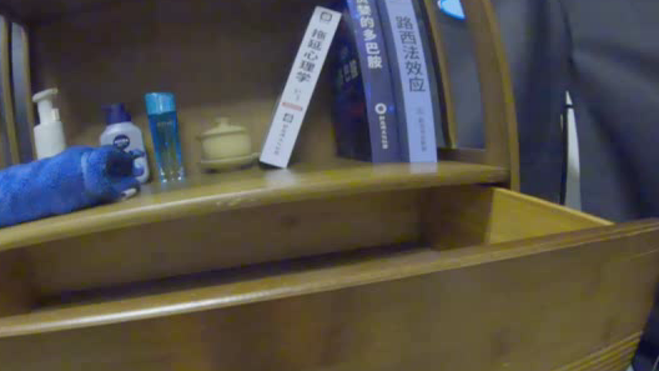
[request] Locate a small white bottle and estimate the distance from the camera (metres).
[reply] (120, 129), 0.519 meters
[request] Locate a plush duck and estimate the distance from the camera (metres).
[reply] not in frame
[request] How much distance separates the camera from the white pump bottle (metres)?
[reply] 0.466
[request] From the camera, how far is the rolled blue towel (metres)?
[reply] 0.294
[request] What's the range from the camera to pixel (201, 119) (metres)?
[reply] 0.623
